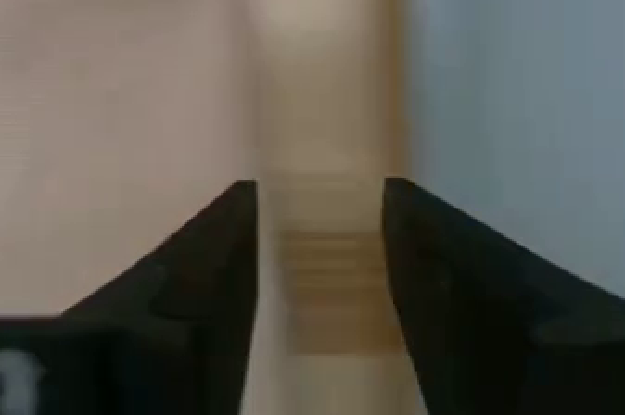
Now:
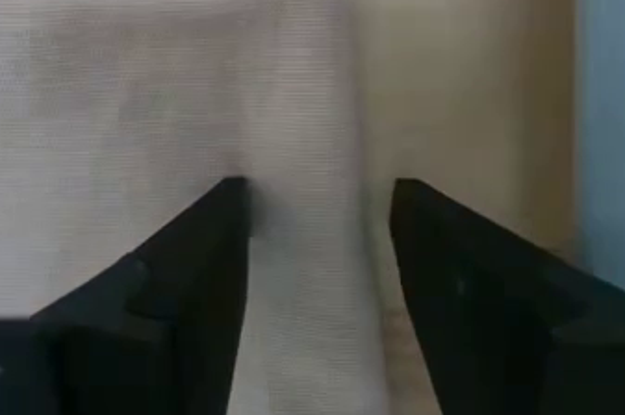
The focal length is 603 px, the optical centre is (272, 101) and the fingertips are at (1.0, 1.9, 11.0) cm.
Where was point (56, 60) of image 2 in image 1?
[19, 26]
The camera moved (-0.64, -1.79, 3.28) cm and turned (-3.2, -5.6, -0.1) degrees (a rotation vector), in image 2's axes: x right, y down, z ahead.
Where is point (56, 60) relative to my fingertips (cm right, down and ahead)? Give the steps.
In image 1: (19, 26)
Lens distortion: small
Corrected for the turn = (19, 26) rotated by (3.2, 5.6, 0.1) degrees = (84, -6)
Parallax in y = -6 − 60 = -66 px
Pixels from centre = -6 − 101 = -107 px
Depth = (focal length × move down − pixels from centre × move ahead) ÷ parallax = (603 × (-1.79) − (-107) × 3.28) ÷ (-66) = (-1079.37 − (-350.96)) ÷ (-66) = -728.41 ÷ (-66) = 11.0 cm
Right of the camera = (x − centre x) × depth ÷ focal length = (56 − 272) × 11.0 ÷ 603 = -3.9 cm
Down from the camera = (y − centre y) × depth ÷ focal length = (60 − 101) × 11.0 ÷ 603 = -0.7 cm
From the fingertips = (right, down, depth) − fingertips = (-3.9, -0.7, 11.0) − (1.0, 1.9, 11.0) = (-4.9, -2.6, 0.0) cm
Between the fingers? no
